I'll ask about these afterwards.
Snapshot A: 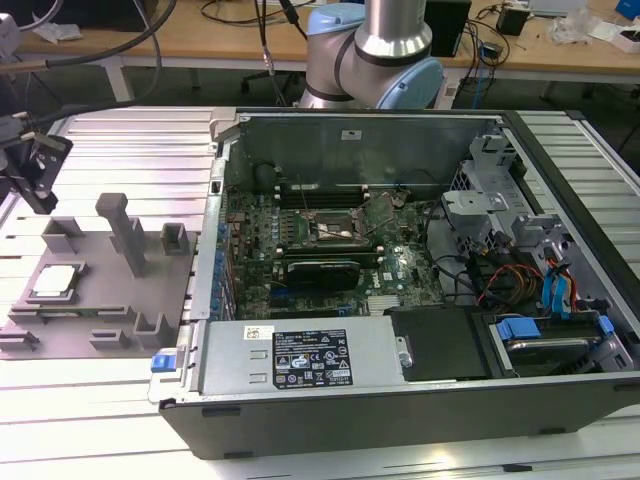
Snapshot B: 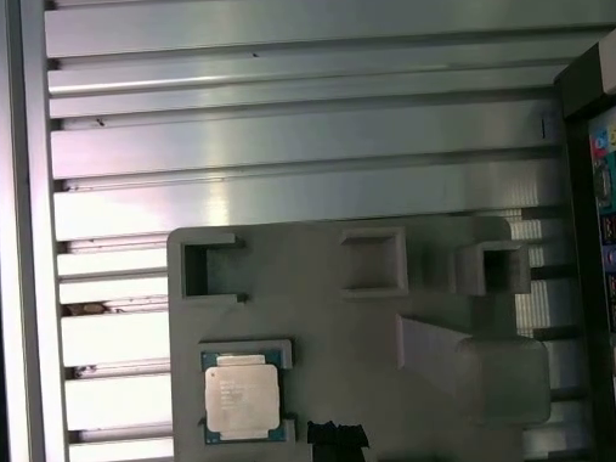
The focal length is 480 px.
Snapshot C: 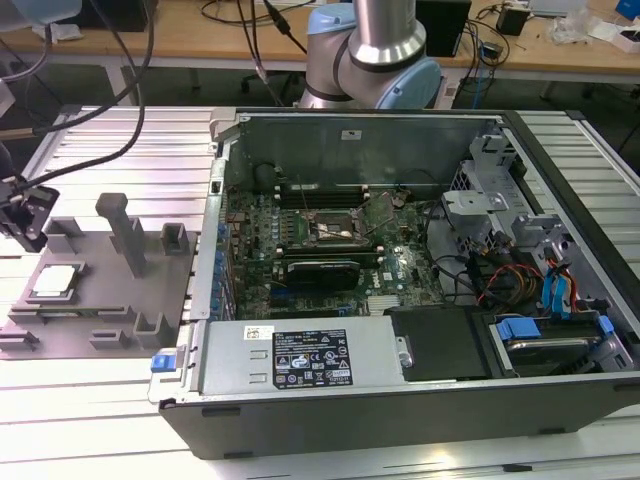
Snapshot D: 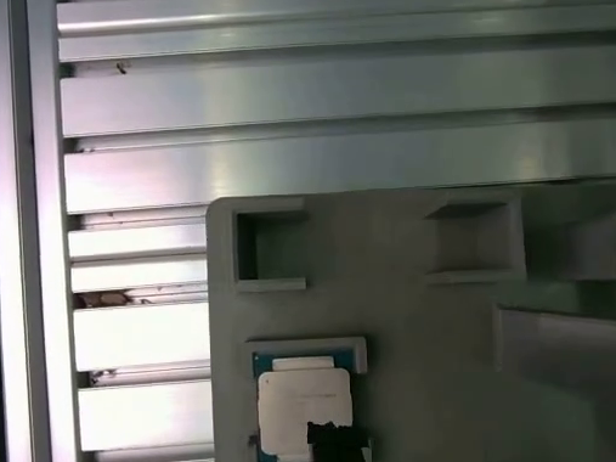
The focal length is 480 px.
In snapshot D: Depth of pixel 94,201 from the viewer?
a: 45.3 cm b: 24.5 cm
b

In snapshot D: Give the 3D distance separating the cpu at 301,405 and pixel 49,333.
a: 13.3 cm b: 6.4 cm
a

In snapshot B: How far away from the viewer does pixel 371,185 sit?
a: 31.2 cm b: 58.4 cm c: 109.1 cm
a

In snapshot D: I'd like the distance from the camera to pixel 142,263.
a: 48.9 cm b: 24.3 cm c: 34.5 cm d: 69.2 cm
b

